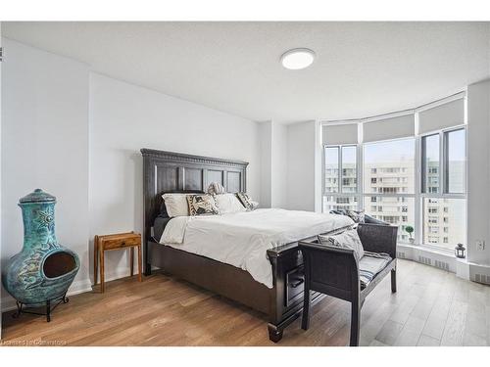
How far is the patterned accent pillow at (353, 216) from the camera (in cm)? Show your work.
Edges: (345, 214), (364, 217)
Physical span ~ 32.8 cm
Apparent span = sqrt((364 - 345)**2 + (217 - 214)**2) = 19 px
Focal length ~ 230 px
Depth = focal length * physical span / apparent span = 230 * 32.8 / 19 = 397.1 cm
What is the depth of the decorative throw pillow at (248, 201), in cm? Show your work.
Edges: (236, 192), (256, 208)
Physical span ~ 42.9 cm
Apparent span = sqrt((256 - 236)**2 + (208 - 192)**2) = 26 px
Depth = focal length * physical span / apparent span = 230 * 42.9 / 26 = 379.5 cm
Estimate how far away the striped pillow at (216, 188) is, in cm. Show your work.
Edges: (207, 189), (225, 189)
Physical span ~ 28.4 cm
Apparent span = 225 - 207 = 18 px
Depth = focal length * physical span / apparent span = 230 * 28.4 / 18 = 362.9 cm
